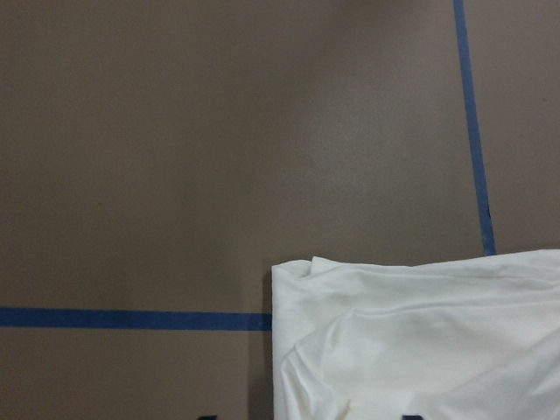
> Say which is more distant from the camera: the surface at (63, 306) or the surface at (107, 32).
surface at (107, 32)
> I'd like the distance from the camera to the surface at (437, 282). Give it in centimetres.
26.0
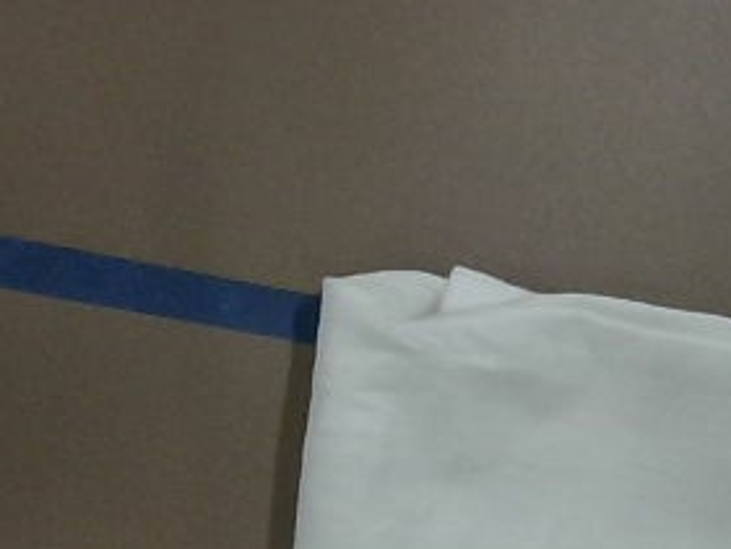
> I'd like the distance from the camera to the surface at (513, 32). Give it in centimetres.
27.0
